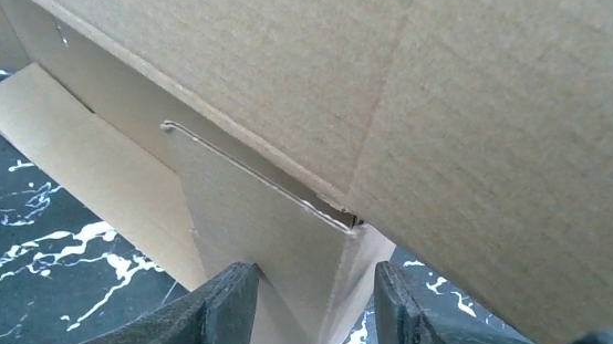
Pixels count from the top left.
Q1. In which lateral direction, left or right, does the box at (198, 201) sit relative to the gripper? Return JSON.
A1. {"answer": "left"}

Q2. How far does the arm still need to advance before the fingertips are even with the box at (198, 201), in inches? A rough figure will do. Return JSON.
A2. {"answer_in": 1}

